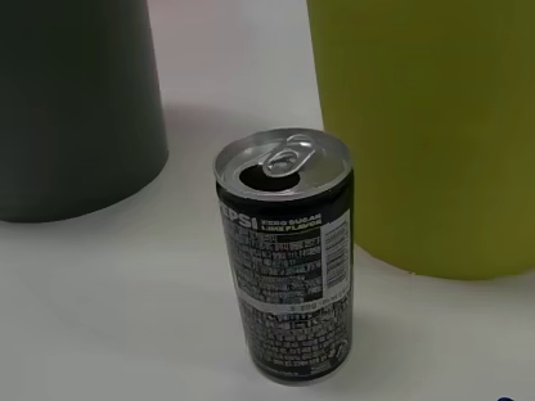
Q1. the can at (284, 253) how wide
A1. approx. 4.8 cm

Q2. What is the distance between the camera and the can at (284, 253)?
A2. approx. 18.2 cm

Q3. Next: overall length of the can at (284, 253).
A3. approx. 11.0 cm

